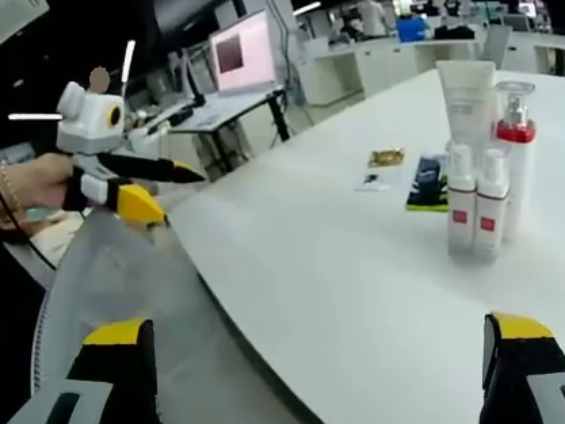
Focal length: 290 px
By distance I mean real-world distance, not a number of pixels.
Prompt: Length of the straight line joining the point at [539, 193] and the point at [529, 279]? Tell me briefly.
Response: They're about 15.6 centimetres apart.

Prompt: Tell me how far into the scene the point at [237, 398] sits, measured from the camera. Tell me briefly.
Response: About 24.7 centimetres from the camera.

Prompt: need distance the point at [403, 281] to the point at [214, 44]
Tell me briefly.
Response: 98.3 centimetres or so.

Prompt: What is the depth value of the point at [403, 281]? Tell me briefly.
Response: Close to 26.7 centimetres.

